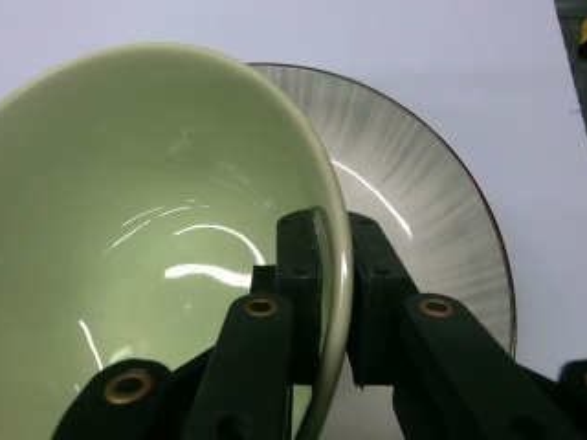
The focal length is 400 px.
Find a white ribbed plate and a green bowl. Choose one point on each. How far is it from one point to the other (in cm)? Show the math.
White ribbed plate: at (409, 187), depth ≈ 14.4 cm
Green bowl: at (90, 215), depth ≈ 13.0 cm
Offset across the image ≈ 10.9 cm
Depth offset = 14.4 − 13.0 = 1.4 cm
Total distance = √(offset across the image² + depth offset²) = √(10.9² + 1.4²) = 11.0 cm
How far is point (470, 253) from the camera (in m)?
0.127
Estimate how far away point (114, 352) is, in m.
0.129
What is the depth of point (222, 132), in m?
0.110
